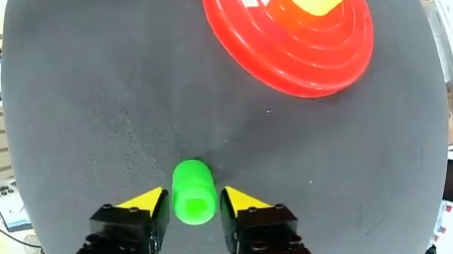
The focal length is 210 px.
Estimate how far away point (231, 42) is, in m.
0.135
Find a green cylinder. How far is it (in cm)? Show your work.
Pixel: (193, 185)
Edge pixels: (172, 192), (216, 192)
Span in pixels = 216 - 172 = 44 px
Actual span ≈ 2.3 cm
Depth = focal length × actual span / span in pixels = 210 × 2.3 / 44 = 11.0 cm
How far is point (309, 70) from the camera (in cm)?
13.3
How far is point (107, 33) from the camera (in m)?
0.147
